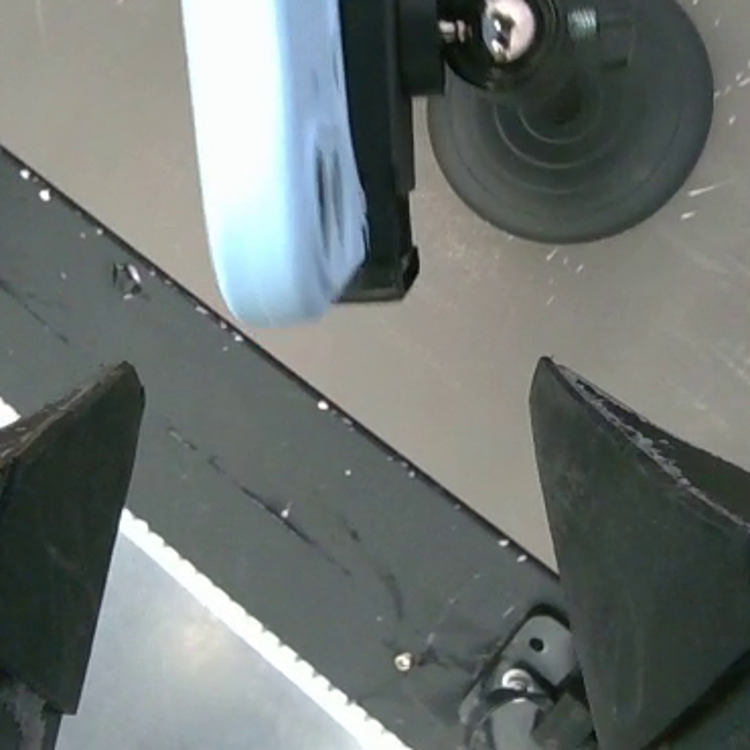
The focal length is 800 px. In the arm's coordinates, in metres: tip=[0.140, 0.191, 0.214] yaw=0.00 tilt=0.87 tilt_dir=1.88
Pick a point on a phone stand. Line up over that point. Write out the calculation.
Phone stand: pixel (526, 59)
Spot straight below the gripper: (504, 293)
Error right in the image ≈ 0.030 m
Error up in the image ≈ 0.064 m
Image right, in the arm's axes = (cos(yaw), sin(yaw)) = (cos(0.00), sin(0.00)) = (1.000, 0.000)
Image up, in the arm's axes = (-sin(yaw), cos(yaw)) = (0.000, 1.000)
Move = error right * image right + error up * image up = 0.030 * (1.000, 0.000) + 0.064 * (0.000, 1.000) = (0.030, 0.064) m
Goal = tip + move = (0.140, 0.191) + (0.030, 0.064) = (0.170, 0.255) m
Distance to move = sqrt(0.030^2 + 0.064^2) = 0.071 m
Lined up already (within 0.02 m)? 0.071 >= 0.02, so no
